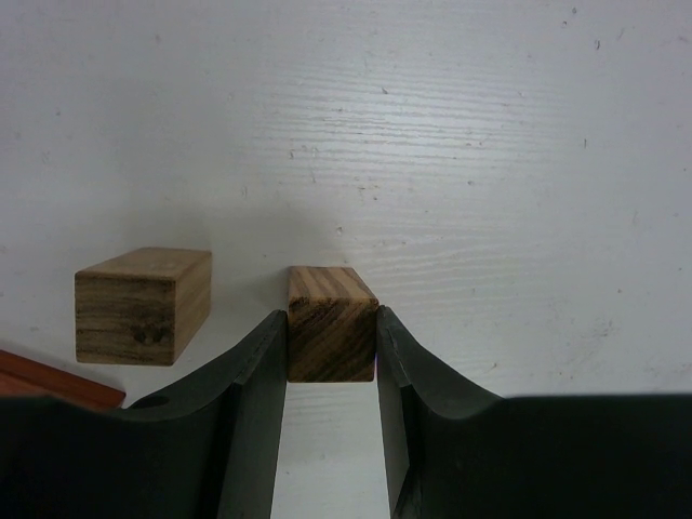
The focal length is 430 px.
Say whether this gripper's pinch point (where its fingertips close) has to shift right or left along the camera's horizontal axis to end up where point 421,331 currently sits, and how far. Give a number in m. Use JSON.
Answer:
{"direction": "right", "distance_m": 0.041}

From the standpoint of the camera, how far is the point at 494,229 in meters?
0.20

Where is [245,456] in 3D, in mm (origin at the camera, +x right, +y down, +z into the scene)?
(-20, 39, 84)

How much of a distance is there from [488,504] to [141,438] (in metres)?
0.04

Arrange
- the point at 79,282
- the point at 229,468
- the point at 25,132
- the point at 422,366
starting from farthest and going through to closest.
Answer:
the point at 25,132 → the point at 79,282 → the point at 422,366 → the point at 229,468

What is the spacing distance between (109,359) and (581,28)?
0.771 ft

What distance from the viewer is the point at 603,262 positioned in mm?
214

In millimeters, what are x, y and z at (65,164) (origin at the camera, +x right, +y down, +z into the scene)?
(-118, -41, 176)

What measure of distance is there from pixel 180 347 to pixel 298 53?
128 mm

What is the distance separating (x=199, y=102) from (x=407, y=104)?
89 mm

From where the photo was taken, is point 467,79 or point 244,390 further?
point 467,79

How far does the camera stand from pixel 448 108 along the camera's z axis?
191 mm

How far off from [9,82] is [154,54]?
0.188 ft

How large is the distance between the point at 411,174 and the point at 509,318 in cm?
8.7

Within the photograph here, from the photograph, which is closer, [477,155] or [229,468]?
[229,468]

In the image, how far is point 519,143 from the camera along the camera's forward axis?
198mm

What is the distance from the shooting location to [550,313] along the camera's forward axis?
0.21m

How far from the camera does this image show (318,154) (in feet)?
0.61

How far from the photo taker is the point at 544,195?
0.20 m

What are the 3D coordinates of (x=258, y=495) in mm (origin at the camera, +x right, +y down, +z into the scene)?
(-20, 53, 96)

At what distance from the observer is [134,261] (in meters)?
0.15

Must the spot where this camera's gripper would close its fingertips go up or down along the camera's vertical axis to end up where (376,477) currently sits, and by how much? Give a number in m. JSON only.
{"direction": "down", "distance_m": 0.092}

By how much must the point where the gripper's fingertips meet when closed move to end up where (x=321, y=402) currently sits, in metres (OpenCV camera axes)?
(-0.008, 0.049, 0.059)

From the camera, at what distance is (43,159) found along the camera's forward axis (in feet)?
0.57

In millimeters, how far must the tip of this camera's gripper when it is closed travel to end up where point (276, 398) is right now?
39

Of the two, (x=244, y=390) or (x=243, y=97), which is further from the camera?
(x=243, y=97)

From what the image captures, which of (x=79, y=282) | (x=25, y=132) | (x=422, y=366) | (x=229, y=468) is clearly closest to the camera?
(x=229, y=468)
